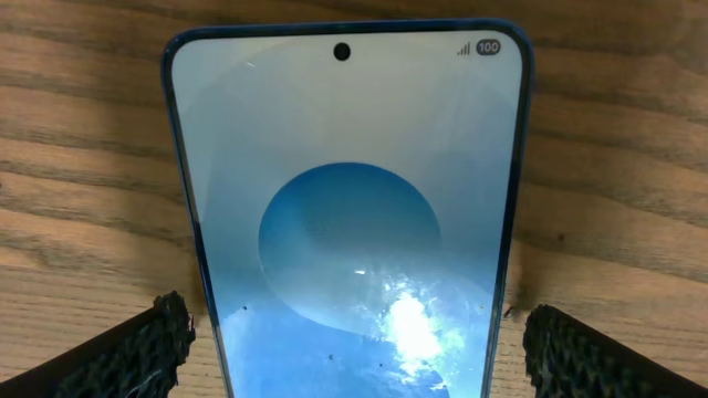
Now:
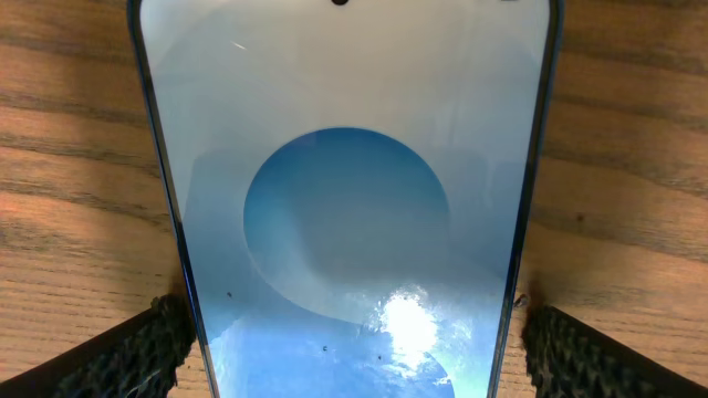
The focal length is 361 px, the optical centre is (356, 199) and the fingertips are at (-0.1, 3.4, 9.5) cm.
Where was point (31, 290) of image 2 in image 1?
[66, 304]
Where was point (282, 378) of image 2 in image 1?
[291, 384]
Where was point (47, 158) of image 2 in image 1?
[85, 188]
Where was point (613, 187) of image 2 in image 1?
[589, 209]
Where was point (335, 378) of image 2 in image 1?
[340, 384]
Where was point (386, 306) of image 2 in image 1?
[386, 318]
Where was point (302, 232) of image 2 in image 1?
[311, 251]
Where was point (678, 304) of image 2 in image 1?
[655, 314]
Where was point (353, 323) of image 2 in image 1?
[356, 334]
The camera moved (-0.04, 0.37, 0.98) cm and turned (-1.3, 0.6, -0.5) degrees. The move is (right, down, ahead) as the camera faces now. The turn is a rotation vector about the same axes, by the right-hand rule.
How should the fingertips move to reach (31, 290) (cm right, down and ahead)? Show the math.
In image 1: (66, 304)
Lens distortion: small
Without the rotation = (66, 304) rotated by (1.3, -0.6, 0.5) degrees = (61, 293)
Disparity in x = 61 − 31 = 30 px
Pixels from centre = 61 − 356 = -295 px
Depth = (focal length × move right − pixels from centre × move ahead) ÷ disparity = (361 × (-0.04) − (-295) × 0.98) ÷ 30 = (-14.44 − (-289.1)) ÷ 30 = 274.66 ÷ 30 = 9.2 cm
Right of the camera = (x − centre x) × depth ÷ focal length = (31 − 356) × 9.2 ÷ 361 = -8.3 cm
Down from the camera = (y − centre y) × depth ÷ focal length = (290 − 199) × 9.2 ÷ 361 = 2.3 cm
Offset = (right, down, depth) − fingertips = (-8.3, 2.3, 9.2) − (-0.1, 3.4, 9.5) = (-8.2, -1.1, -0.3) cm
Is that point where the fingertips would close? no
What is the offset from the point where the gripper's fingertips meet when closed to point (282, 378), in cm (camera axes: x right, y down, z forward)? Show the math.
In image 1: (291, 384)
Lens distortion: small
Without the rotation = (291, 384) rotated by (1.3, -0.6, 0.5) degrees = (286, 374)
Disparity in x = 286 − 282 = 4 px, too small to triangulate
Depth by eye ≈ 9.2 cm
Right of the camera = (x − centre x) × depth ÷ focal length = (282 − 356) × 9.2 ÷ 361 = -1.9 cm
Down from the camera = (y − centre y) × depth ÷ focal length = (378 − 199) × 9.2 ÷ 361 = 4.6 cm
Offset = (right, down, depth) − fingertips = (-1.9, 4.6, 9.2) − (-0.1, 3.4, 9.5) = (-1.8, 1.2, -0.3) cm
Is that point where the fingertips would close? yes
